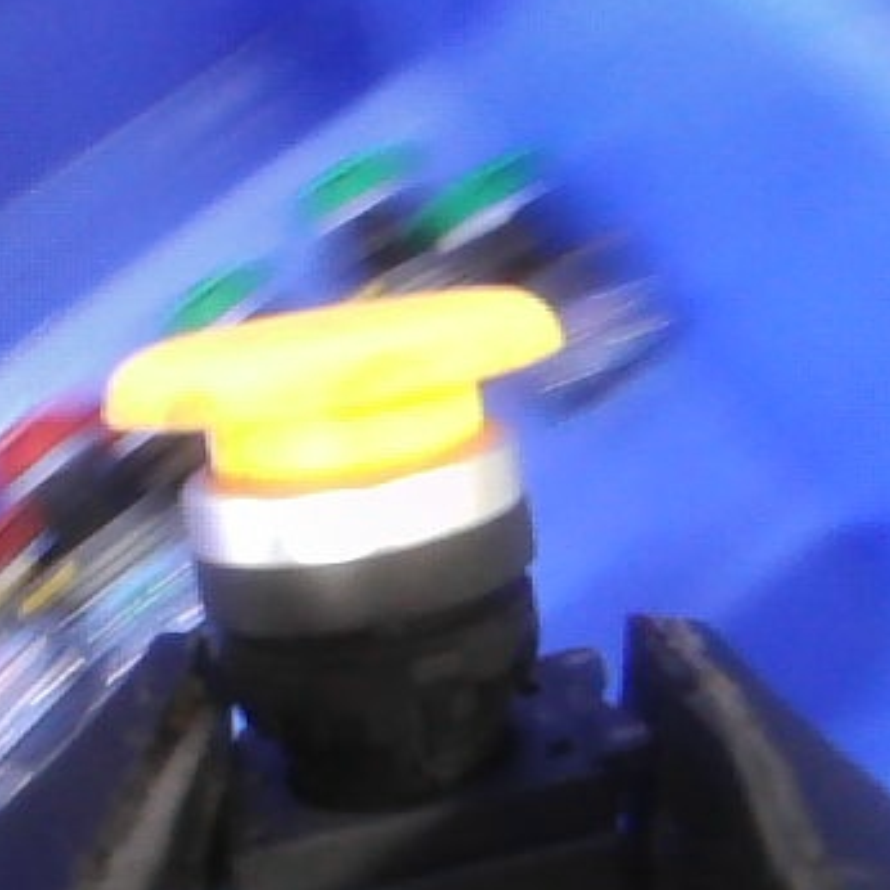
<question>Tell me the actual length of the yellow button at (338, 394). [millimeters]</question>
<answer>31 millimeters.</answer>
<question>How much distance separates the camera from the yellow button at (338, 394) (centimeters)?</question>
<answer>9.1 centimeters.</answer>
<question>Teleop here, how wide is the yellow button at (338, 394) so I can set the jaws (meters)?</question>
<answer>0.013 meters.</answer>
